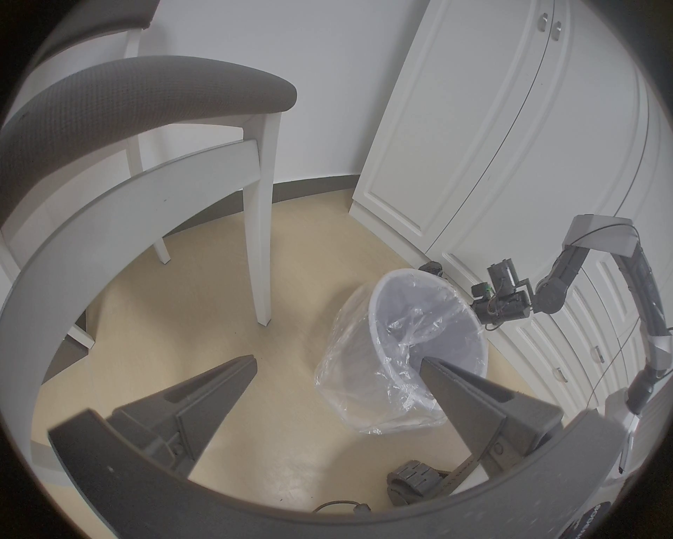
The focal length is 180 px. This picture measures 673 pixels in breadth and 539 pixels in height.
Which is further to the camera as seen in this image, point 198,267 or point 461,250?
point 461,250

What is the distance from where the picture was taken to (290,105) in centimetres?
10.6

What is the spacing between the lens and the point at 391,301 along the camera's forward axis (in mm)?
295

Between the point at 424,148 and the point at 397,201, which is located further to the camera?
the point at 397,201

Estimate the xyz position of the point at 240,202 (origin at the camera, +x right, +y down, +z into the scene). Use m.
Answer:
(-0.374, -0.263, 0.630)

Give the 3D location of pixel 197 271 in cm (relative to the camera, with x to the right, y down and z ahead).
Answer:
(-39.6, 0.3, 44.0)

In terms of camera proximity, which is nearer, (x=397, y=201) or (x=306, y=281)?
(x=306, y=281)

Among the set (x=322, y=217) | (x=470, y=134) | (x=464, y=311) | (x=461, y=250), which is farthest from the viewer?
(x=322, y=217)

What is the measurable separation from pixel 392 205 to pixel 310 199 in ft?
1.337

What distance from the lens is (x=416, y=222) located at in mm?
631

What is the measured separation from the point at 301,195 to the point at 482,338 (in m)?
0.877

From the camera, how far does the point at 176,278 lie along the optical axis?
1.321 feet

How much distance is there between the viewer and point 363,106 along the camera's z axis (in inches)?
25.88

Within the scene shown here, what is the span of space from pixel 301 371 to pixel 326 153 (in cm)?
85.6

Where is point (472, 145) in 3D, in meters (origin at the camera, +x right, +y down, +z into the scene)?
(0.403, -0.370, 0.387)

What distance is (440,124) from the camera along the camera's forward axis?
0.419 metres

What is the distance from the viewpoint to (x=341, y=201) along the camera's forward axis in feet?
3.063

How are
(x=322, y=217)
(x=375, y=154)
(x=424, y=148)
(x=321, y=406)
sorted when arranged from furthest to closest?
(x=322, y=217)
(x=375, y=154)
(x=424, y=148)
(x=321, y=406)

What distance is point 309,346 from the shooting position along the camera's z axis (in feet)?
1.338

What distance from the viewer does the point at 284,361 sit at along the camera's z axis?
1.209ft

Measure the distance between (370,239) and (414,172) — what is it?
0.325 m

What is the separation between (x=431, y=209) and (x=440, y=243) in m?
0.127
